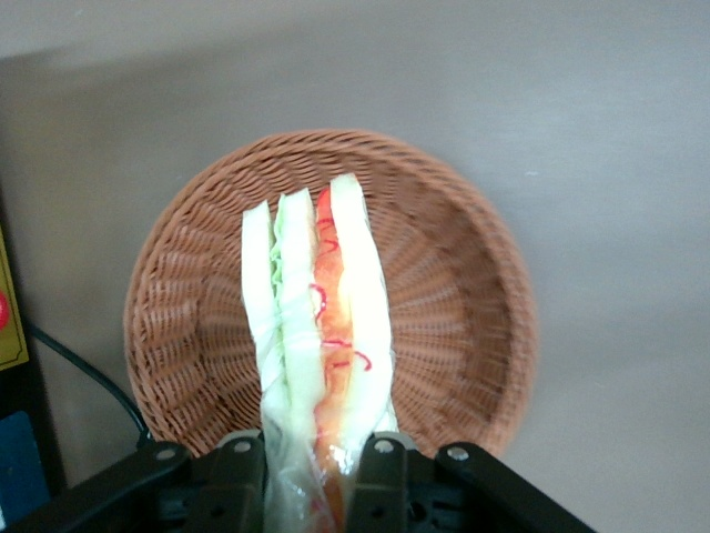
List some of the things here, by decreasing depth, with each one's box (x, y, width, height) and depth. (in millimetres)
1. yellow emergency stop box: [0, 227, 29, 144], 344 mm
2. brown wicker basket: [124, 130, 413, 325], 336 mm

